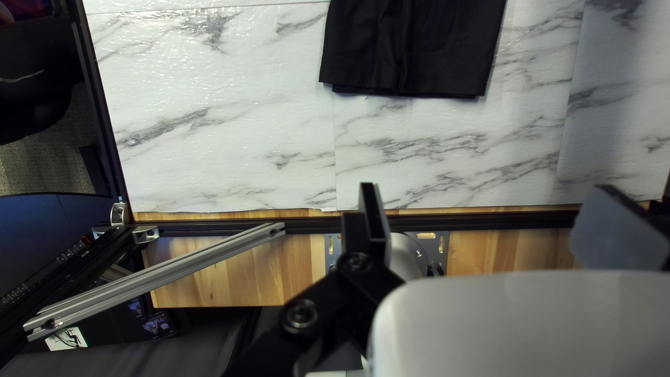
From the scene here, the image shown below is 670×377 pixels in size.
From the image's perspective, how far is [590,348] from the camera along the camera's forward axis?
0.208 feet

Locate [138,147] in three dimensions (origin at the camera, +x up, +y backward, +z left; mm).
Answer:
(60, -516, 261)

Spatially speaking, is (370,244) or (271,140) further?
(271,140)

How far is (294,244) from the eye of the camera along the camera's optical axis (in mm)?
568

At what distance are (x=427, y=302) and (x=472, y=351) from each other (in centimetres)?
1.2

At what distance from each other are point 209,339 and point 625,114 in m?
1.03

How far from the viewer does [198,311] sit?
1061 millimetres

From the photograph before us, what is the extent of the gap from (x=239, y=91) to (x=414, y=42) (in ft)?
0.76

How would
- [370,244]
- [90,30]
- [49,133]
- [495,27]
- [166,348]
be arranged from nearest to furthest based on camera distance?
[370,244] < [495,27] < [90,30] < [166,348] < [49,133]

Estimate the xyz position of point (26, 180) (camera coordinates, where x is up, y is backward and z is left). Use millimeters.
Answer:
(40, -1517, 1230)

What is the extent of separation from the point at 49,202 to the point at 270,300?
0.53 meters

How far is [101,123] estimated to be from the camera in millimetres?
510

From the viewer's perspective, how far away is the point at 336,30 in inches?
17.52

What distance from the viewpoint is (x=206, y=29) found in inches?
18.19

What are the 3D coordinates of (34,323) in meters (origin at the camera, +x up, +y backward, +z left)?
(-0.125, -0.347, 0.273)

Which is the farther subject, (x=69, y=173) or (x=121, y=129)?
(x=69, y=173)

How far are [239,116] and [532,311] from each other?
0.47 meters

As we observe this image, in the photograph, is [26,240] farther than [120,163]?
Yes

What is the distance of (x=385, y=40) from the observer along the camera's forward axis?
44.7 centimetres

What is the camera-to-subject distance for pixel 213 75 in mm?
481

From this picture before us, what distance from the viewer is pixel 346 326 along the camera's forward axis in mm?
103

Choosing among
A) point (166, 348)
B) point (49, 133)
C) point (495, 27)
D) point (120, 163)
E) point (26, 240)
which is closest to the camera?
point (495, 27)

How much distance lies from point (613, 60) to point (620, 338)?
0.54 m
